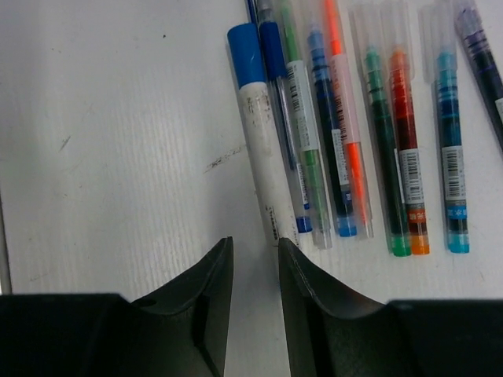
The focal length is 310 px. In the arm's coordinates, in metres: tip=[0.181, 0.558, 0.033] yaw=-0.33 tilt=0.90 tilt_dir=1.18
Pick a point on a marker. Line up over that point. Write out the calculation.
Marker: at (341, 76)
Going straight down, the gripper lands at: (252, 227)
Gap right in the image ≈ 0.048 m
Gap up in the image ≈ 0.082 m
Image right, in the arm's axes = (cos(yaw), sin(yaw)) = (cos(-0.33), sin(-0.33)) = (0.946, -0.324)
Image up, in the arm's axes = (-sin(yaw), cos(yaw)) = (0.324, 0.946)
Move = gap right · image right + gap up · image up = 0.048 · (0.946, -0.324) + 0.082 · (0.324, 0.946) = (0.072, 0.062) m
Goal = tip + move = (0.181, 0.558) + (0.072, 0.062) = (0.253, 0.620) m
Length of the move = √(0.072² + 0.062²) = 0.095 m
Lined up already (within 0.02 m)? 0.095 ≥ 0.02, so no
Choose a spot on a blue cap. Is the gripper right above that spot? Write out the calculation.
Blue cap: at (244, 35)
Going straight down, the gripper lands at: (252, 227)
Gap right in the image ≈ -0.005 m
Gap up in the image ≈ 0.099 m
Image right, in the arm's axes = (cos(yaw), sin(yaw)) = (cos(-0.33), sin(-0.33)) = (0.946, -0.324)
Image up, in the arm's axes = (-sin(yaw), cos(yaw)) = (0.324, 0.946)
Move = gap right · image right + gap up · image up = -0.005 · (0.946, -0.324) + 0.099 · (0.324, 0.946) = (0.027, 0.095) m
Goal = tip + move = (0.181, 0.558) + (0.027, 0.095) = (0.208, 0.653) m
Length of the move = √(0.027² + 0.095²) = 0.099 m
Lined up (within 0.02 m)? 0.099 ≥ 0.02, so no
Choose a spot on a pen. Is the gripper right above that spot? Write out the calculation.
Pen: at (271, 184)
Going straight down, the gripper lands at: (252, 227)
Gap right in the image ≈ 0.010 m
Gap up in the image ≈ 0.023 m
Image right, in the arm's axes = (cos(yaw), sin(yaw)) = (cos(-0.33), sin(-0.33)) = (0.946, -0.324)
Image up, in the arm's axes = (-sin(yaw), cos(yaw)) = (0.324, 0.946)
Move = gap right · image right + gap up · image up = 0.010 · (0.946, -0.324) + 0.023 · (0.324, 0.946) = (0.017, 0.019) m
Goal = tip + move = (0.181, 0.558) + (0.017, 0.019) = (0.198, 0.577) m
Length of the move = √(0.017² + 0.019²) = 0.025 m
Lined up (within 0.02 m)? 0.025 ≥ 0.02, so no
